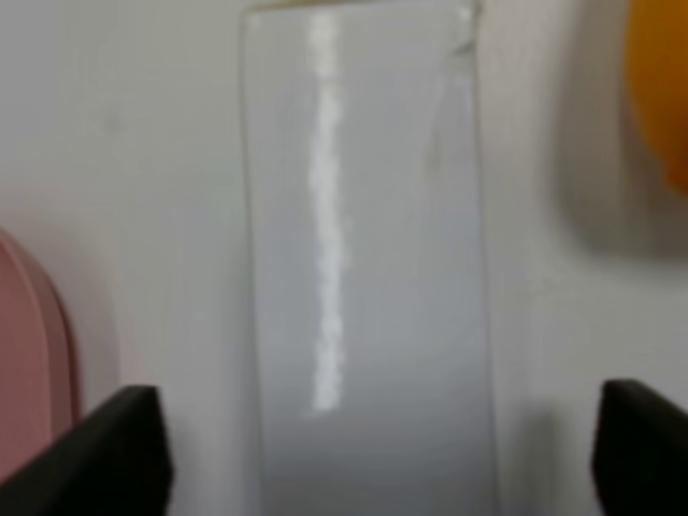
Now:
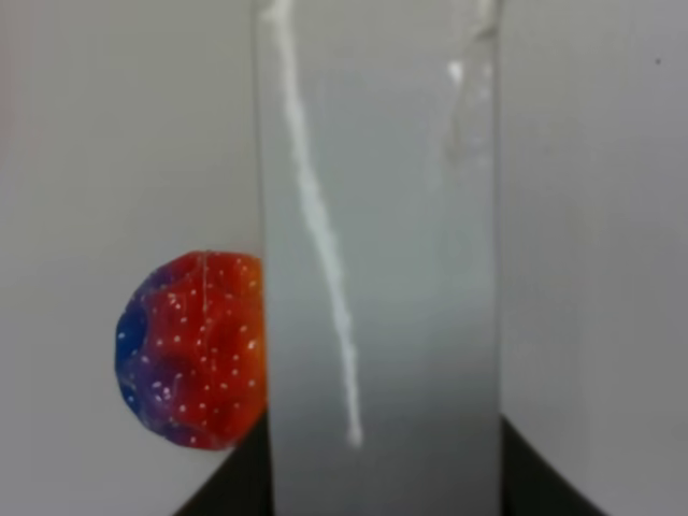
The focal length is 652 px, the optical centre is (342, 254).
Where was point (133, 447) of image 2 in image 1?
out of view
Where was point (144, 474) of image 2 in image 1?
out of view
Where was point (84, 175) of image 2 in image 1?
out of view
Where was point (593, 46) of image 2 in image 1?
out of view
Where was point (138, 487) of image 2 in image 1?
out of view
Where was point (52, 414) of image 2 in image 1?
out of view
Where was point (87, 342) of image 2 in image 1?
out of view
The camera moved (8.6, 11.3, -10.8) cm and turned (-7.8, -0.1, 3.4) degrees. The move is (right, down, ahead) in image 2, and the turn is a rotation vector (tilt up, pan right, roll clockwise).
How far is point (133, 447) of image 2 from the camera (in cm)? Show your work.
In image 1: out of view, so can't triangulate
Depth: about 27.5 cm
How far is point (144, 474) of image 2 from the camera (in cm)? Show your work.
In image 1: out of view, so can't triangulate
Depth: about 27.3 cm
